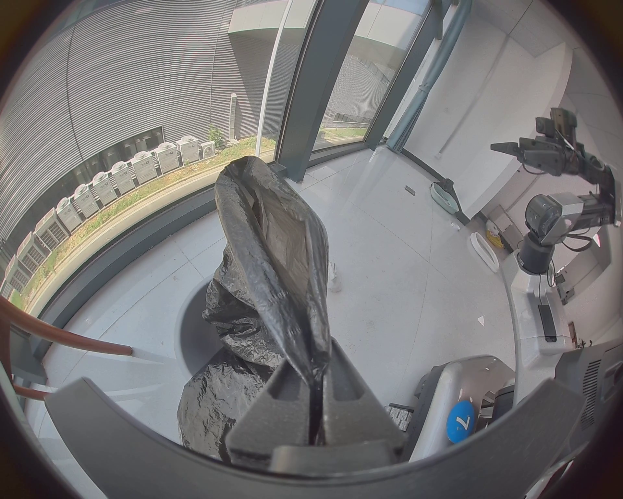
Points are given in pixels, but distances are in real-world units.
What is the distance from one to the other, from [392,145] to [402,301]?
2.541 m

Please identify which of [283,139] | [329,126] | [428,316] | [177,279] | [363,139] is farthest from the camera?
[363,139]

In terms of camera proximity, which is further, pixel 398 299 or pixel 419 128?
pixel 419 128

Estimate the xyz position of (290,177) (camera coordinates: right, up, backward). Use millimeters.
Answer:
(-115, 402, -891)

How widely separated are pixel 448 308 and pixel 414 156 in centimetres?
265.5

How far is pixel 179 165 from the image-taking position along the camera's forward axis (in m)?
0.448

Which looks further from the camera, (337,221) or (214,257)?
(337,221)

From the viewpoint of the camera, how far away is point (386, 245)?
0.804m

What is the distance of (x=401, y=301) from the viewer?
626 millimetres

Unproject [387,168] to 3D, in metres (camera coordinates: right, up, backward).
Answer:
(0.809, 0.859, -1.579)

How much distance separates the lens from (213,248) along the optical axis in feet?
1.728

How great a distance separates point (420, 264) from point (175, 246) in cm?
109.5

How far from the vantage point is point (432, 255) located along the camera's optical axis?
2.911ft

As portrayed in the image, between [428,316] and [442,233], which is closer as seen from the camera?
[428,316]

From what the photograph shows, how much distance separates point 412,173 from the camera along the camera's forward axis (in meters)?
1.842

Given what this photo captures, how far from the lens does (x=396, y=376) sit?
44.1cm

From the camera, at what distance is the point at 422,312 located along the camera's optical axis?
62.1cm

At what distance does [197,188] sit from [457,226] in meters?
2.046

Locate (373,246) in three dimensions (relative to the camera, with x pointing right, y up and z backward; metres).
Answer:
(0.298, 0.018, -0.770)

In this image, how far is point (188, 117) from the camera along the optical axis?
14.25 inches

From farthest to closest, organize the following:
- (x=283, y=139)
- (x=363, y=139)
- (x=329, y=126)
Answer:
(x=363, y=139) > (x=329, y=126) > (x=283, y=139)

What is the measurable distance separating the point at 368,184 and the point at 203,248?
1131 mm

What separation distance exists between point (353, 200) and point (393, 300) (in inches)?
23.59
